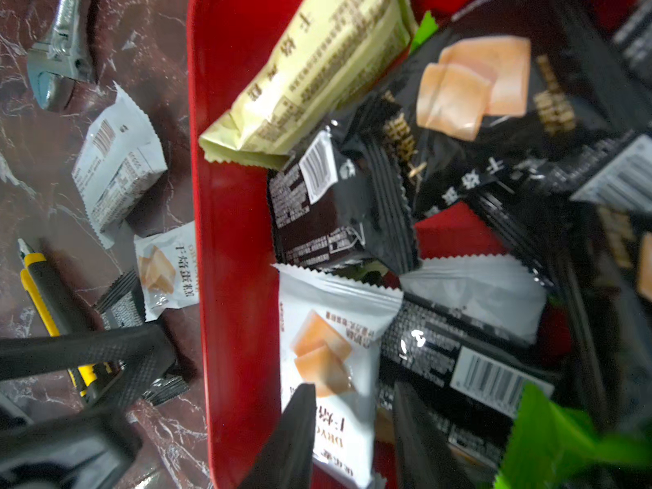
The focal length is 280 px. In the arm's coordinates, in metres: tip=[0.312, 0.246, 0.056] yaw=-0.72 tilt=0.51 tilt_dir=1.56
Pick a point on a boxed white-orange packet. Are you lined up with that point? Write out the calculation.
Boxed white-orange packet: at (328, 330)
Spot straight below the gripper: (356, 392)
Error right in the picture ≈ -0.011 m
Error up in the picture ≈ 0.020 m
Picture right, in the arm's axes = (cos(yaw), sin(yaw)) = (cos(-0.72), sin(-0.72)) = (0.752, -0.659)
Picture up, in the arm's axes = (-sin(yaw), cos(yaw)) = (0.659, 0.752)
Move = error right * picture right + error up * picture up = -0.011 * (0.752, -0.659) + 0.020 * (0.659, 0.752) = (0.005, 0.022) m
New position = tip + move = (0.312, 0.246) + (0.005, 0.022) = (0.317, 0.268) m
Length of the move = sqrt(0.005^2 + 0.022^2) = 0.023 m
Lined up (within 0.02 m)? 0.023 >= 0.02, so no
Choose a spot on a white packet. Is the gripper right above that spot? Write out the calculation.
White packet: at (116, 160)
Spot straight below the gripper: (356, 392)
Error right in the picture ≈ -0.166 m
Error up in the picture ≈ 0.089 m
Picture right, in the arm's axes = (cos(yaw), sin(yaw)) = (cos(-0.72), sin(-0.72)) = (0.752, -0.659)
Picture up, in the arm's axes = (-sin(yaw), cos(yaw)) = (0.659, 0.752)
Move = error right * picture right + error up * picture up = -0.166 * (0.752, -0.659) + 0.089 * (0.659, 0.752) = (-0.066, 0.176) m
New position = tip + move = (0.312, 0.246) + (-0.066, 0.176) = (0.246, 0.422) m
Length of the move = sqrt((-0.066)^2 + 0.176^2) = 0.188 m
Lined up (within 0.02 m)? 0.188 >= 0.02, so no
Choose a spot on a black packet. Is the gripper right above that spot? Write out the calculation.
Black packet: at (122, 306)
Spot straight below the gripper: (356, 392)
Error right in the picture ≈ -0.183 m
Error up in the picture ≈ -0.001 m
Picture right, in the arm's axes = (cos(yaw), sin(yaw)) = (cos(-0.72), sin(-0.72)) = (0.752, -0.659)
Picture up, in the arm's axes = (-sin(yaw), cos(yaw)) = (0.659, 0.752)
Move = error right * picture right + error up * picture up = -0.183 * (0.752, -0.659) + (-0.001) * (0.659, 0.752) = (-0.138, 0.120) m
New position = tip + move = (0.312, 0.246) + (-0.138, 0.120) = (0.174, 0.366) m
Length of the move = sqrt((-0.138)^2 + 0.120^2) = 0.183 m
Lined up (within 0.02 m)? 0.183 >= 0.02, so no
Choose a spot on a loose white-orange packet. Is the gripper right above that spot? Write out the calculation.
Loose white-orange packet: at (166, 271)
Spot straight below the gripper: (356, 392)
Error right in the picture ≈ -0.131 m
Error up in the picture ≈ 0.026 m
Picture right, in the arm's axes = (cos(yaw), sin(yaw)) = (cos(-0.72), sin(-0.72)) = (0.752, -0.659)
Picture up, in the arm's axes = (-sin(yaw), cos(yaw)) = (0.659, 0.752)
Move = error right * picture right + error up * picture up = -0.131 * (0.752, -0.659) + 0.026 * (0.659, 0.752) = (-0.081, 0.106) m
New position = tip + move = (0.312, 0.246) + (-0.081, 0.106) = (0.231, 0.352) m
Length of the move = sqrt((-0.081)^2 + 0.106^2) = 0.133 m
Lined up (within 0.02 m)? 0.133 >= 0.02, so no
